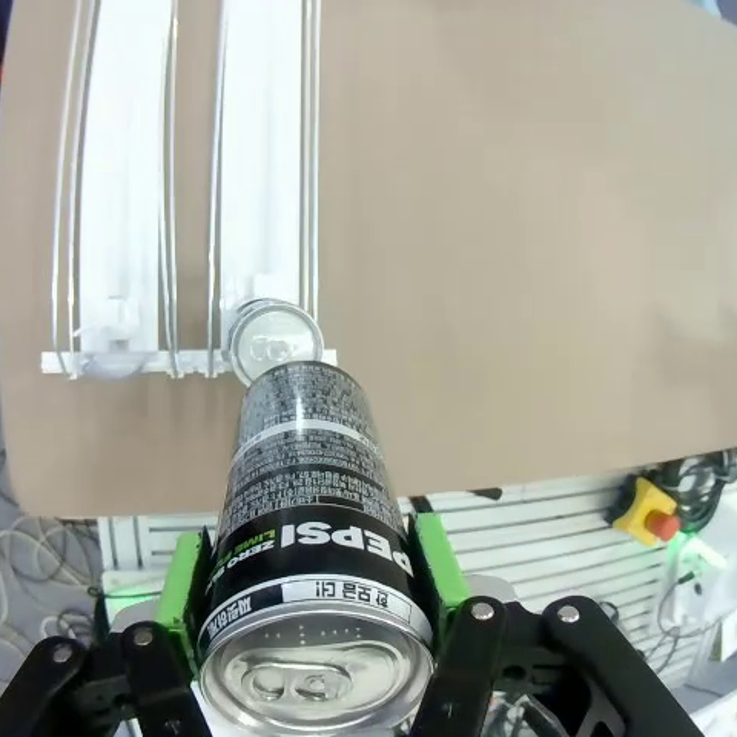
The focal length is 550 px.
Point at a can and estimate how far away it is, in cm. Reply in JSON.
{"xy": [315, 633], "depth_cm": 10.5}
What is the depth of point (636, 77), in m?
0.467
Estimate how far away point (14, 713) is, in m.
0.083
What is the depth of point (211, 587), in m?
0.126
